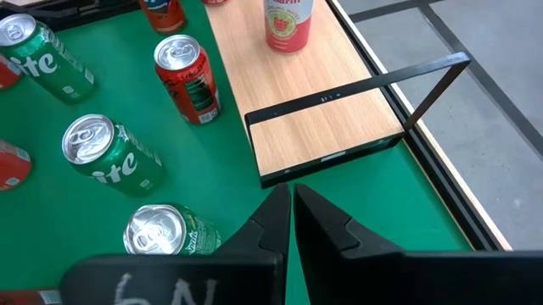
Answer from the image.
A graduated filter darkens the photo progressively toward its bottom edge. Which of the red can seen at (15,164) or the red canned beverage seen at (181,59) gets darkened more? the red can
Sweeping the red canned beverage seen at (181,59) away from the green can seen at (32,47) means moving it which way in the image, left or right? right
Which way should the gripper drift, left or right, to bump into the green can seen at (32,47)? left
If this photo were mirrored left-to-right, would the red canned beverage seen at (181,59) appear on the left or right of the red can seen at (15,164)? left
